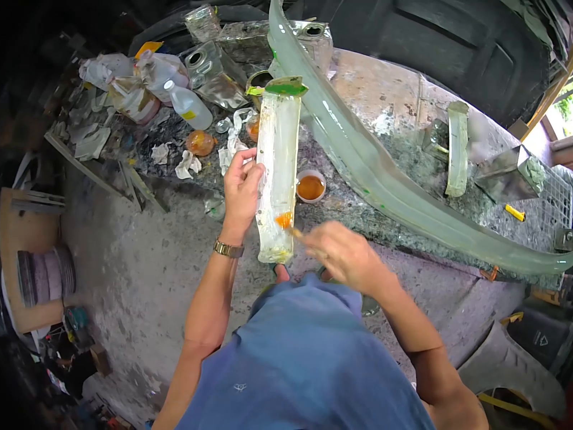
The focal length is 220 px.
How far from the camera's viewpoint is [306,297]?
1.422 ft

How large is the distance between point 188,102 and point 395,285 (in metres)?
0.712

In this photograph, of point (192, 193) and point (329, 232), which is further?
point (192, 193)

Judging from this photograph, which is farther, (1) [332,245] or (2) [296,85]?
(2) [296,85]

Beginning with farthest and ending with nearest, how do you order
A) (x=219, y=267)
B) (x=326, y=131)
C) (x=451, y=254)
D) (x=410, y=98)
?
(x=410, y=98)
(x=451, y=254)
(x=326, y=131)
(x=219, y=267)

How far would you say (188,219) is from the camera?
1.619m

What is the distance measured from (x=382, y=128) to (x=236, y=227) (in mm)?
591

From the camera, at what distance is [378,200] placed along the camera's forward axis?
58.2 cm

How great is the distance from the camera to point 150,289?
1595mm

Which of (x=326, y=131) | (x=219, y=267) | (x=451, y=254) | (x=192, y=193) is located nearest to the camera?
(x=219, y=267)

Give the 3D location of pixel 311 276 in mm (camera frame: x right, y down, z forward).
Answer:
(69, 178, 612)

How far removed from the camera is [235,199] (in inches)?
12.87

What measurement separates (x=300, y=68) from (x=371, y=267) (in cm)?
46.9

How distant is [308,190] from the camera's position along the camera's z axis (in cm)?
64.5

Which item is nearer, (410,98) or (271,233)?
(271,233)

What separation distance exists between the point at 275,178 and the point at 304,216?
1.006 feet

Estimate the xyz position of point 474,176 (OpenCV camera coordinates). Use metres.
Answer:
(0.677, -0.148, 0.572)

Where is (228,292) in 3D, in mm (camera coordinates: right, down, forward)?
(-101, 130, 350)

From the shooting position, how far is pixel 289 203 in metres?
0.367

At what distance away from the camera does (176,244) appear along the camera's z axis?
5.189 ft

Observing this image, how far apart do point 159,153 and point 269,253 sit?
24.43 inches

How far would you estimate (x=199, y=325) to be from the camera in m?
0.312

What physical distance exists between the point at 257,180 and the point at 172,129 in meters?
0.629
